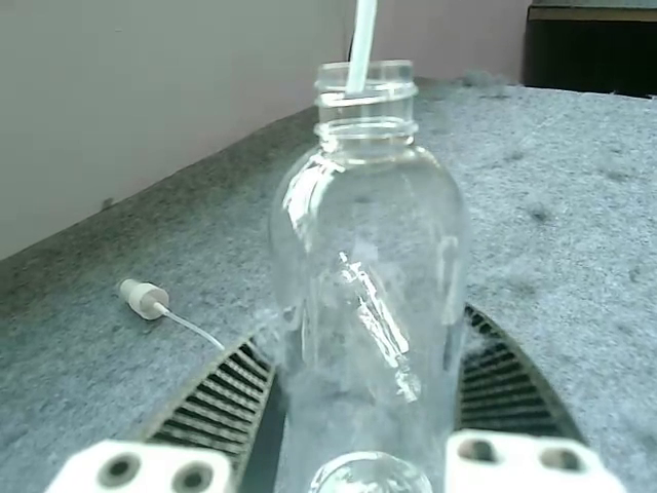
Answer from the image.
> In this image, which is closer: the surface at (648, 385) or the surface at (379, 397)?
The surface at (379, 397)
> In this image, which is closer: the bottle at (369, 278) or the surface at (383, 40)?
The bottle at (369, 278)
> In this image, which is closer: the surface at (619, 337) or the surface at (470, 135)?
The surface at (619, 337)
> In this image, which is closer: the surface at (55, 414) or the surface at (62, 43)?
The surface at (55, 414)
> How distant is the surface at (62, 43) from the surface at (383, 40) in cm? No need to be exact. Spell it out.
Forty-eight centimetres
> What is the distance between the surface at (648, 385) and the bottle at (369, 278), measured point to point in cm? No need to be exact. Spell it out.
Twenty-one centimetres
